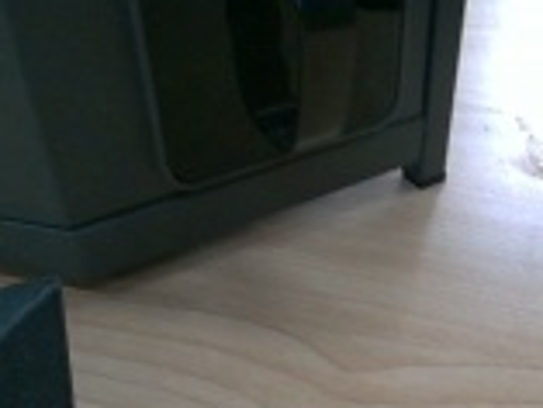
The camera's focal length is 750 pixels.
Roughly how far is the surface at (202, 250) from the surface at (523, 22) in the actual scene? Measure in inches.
~8.5in
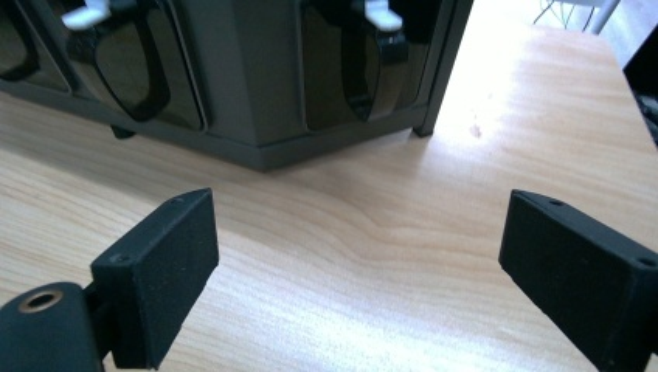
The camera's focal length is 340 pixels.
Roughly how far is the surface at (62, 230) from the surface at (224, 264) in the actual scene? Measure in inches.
~3.7in
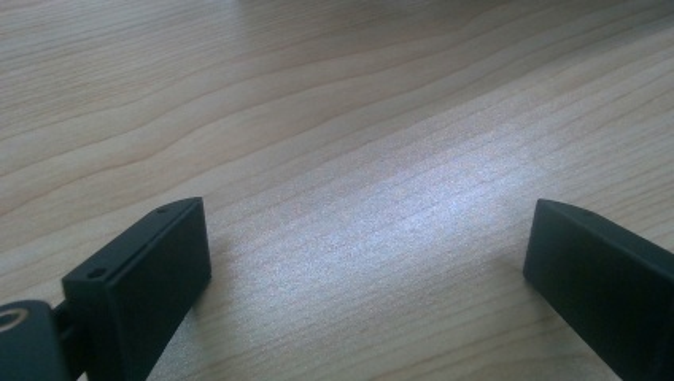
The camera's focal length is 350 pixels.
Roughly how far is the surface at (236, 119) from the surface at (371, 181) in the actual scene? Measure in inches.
~2.6in
